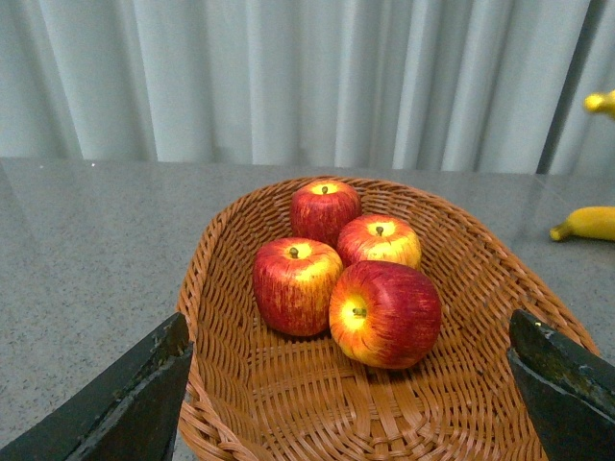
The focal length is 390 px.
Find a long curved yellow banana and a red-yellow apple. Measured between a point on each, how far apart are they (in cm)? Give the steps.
Long curved yellow banana: pixel (590, 221), depth ≈ 43.4 cm
Red-yellow apple: pixel (385, 311), depth ≈ 22.1 cm
Difference across the image ≈ 28.5 cm
Depth difference = 43.4 - 22.1 = 21.3 cm
Straight-line distance = sqrt(difference across the image^2 + depth difference^2) = sqrt(28.5^2 + 21.3^2) = 35.6 cm
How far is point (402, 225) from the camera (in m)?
0.317
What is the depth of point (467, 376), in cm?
25.7
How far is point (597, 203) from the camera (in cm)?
54.2
